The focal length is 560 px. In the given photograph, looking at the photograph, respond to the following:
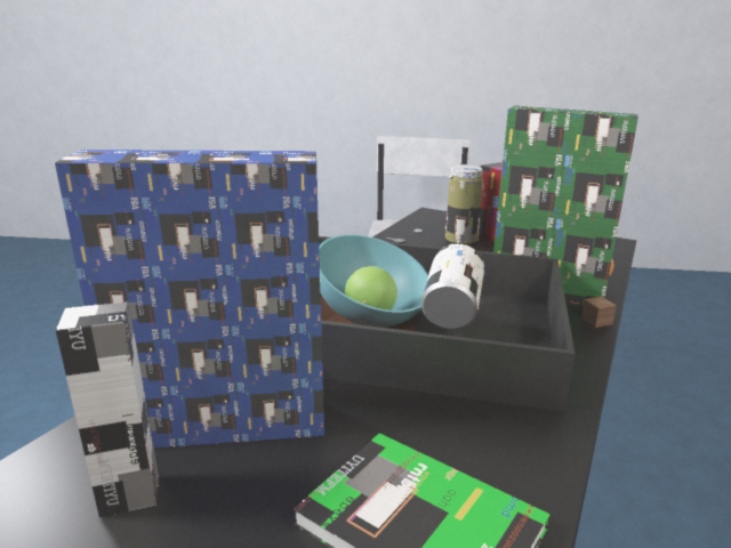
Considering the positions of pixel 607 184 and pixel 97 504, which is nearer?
pixel 97 504

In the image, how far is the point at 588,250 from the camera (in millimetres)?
838

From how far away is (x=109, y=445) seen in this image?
1.525ft

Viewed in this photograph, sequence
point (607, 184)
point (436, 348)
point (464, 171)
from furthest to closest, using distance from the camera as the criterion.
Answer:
point (464, 171) → point (607, 184) → point (436, 348)

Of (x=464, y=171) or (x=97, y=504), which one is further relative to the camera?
(x=464, y=171)

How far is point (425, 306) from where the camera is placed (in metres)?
0.722

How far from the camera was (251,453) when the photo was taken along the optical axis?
0.558m

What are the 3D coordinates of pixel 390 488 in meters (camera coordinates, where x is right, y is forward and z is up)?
(0.022, 0.489, -0.188)

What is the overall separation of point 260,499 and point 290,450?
0.219ft

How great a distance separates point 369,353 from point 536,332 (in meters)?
0.272

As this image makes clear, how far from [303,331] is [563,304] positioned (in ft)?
1.169

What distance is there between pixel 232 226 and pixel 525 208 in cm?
52.3

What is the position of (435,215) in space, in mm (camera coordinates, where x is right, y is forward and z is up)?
(171, 1332, 142)

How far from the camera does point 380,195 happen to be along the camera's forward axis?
2601 mm

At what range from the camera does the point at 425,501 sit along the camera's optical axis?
47.4 cm

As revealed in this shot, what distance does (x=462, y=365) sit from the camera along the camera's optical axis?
2.055 feet

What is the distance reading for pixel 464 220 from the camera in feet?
3.630

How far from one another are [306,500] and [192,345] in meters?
0.175

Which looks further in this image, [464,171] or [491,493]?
[464,171]

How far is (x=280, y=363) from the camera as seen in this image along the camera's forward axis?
0.544 metres

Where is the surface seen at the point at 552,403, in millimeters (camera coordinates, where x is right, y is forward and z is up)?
(211, 615, -146)

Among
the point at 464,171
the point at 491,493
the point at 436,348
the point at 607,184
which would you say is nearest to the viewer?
the point at 491,493

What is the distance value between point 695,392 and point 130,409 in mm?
2263
